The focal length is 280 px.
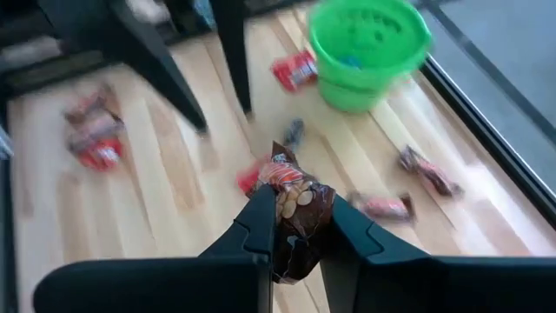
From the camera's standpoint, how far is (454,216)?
16.36 inches

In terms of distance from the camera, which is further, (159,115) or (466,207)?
(159,115)

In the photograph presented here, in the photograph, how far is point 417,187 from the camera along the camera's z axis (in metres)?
0.43

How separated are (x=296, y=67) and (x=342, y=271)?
0.49m

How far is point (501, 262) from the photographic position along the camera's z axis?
36 mm

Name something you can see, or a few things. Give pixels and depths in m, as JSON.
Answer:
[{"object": "green bucket", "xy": [369, 48], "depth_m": 0.493}]

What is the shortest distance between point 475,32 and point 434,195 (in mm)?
1797

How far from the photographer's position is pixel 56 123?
0.50 m

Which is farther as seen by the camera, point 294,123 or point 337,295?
point 294,123

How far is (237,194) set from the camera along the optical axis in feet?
1.43

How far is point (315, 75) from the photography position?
0.52 meters

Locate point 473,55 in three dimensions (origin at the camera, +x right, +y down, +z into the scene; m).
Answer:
(1.143, -0.577, 1.629)

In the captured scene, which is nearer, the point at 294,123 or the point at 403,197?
the point at 403,197

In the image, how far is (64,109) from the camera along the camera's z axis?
0.51 metres

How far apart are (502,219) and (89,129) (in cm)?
66.1

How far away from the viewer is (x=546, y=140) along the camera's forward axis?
54.65 inches

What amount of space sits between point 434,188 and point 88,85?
63.3 cm

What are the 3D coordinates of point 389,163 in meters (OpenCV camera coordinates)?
(0.181, 0.013, 0.453)
